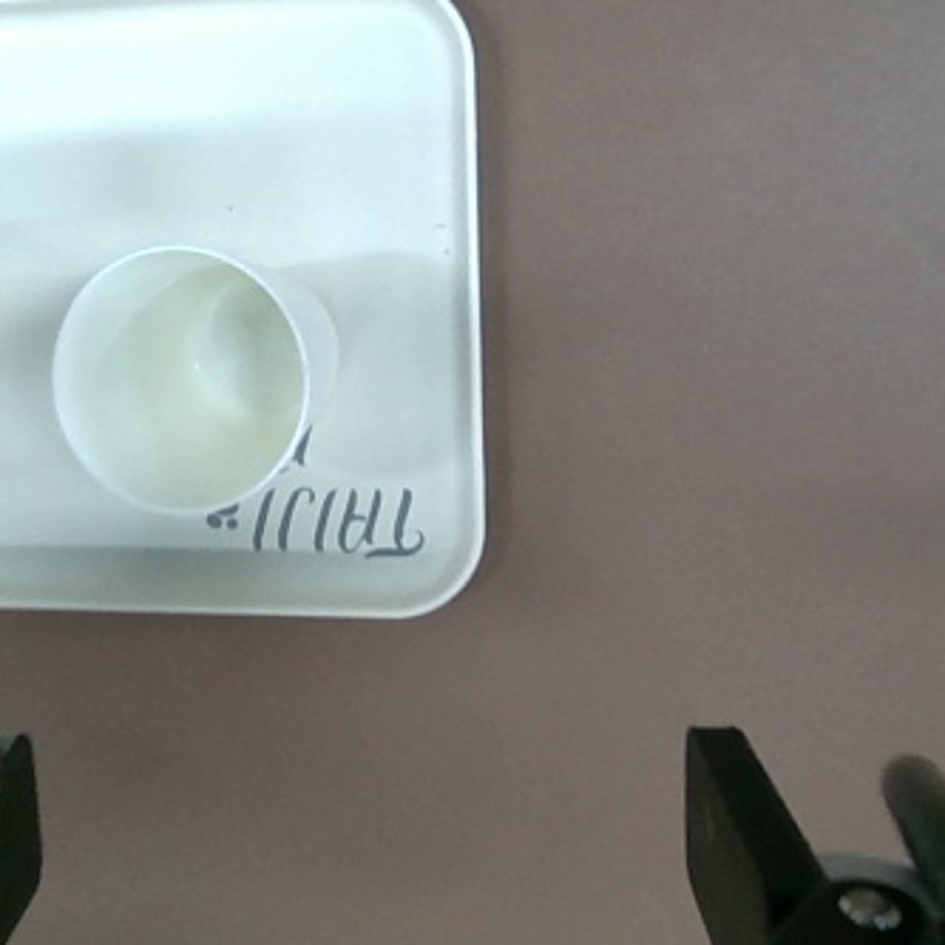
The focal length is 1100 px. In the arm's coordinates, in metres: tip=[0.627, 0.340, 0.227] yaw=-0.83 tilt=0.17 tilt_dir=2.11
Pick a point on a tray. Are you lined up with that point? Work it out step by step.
Tray: pixel (285, 117)
Spot straight below the gripper: (504, 465)
Offset right in the picture ≈ -0.076 m
Offset up in the picture ≈ 0.123 m
Picture right, in the arm's axes = (cos(yaw), sin(yaw)) = (cos(-0.83), sin(-0.83)) = (0.675, -0.738)
Picture up, in the arm's axes = (-sin(yaw), cos(yaw)) = (0.738, 0.675)
Move = offset right × picture right + offset up × picture up = -0.076 × (0.675, -0.738) + 0.123 × (0.738, 0.675) = (0.039, 0.139) m
Target = tip + move = (0.627, 0.340) + (0.039, 0.139) = (0.666, 0.479) m
Distance to move = √(0.039² + 0.139²) = 0.144 m
Lined up (within 0.02 m)? 0.144 ≥ 0.02, so no
